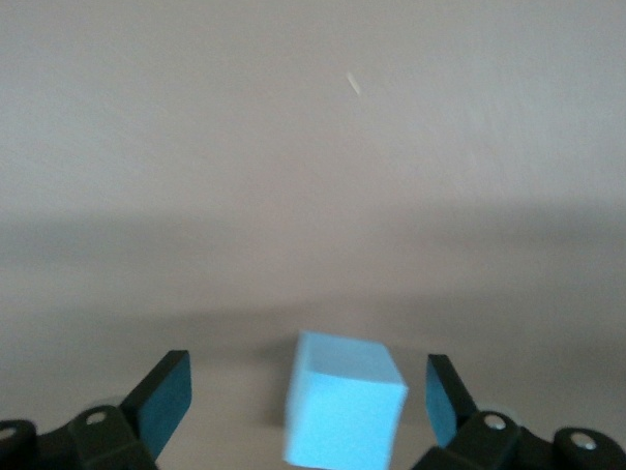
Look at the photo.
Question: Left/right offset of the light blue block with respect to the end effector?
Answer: 1.8 centimetres to the right

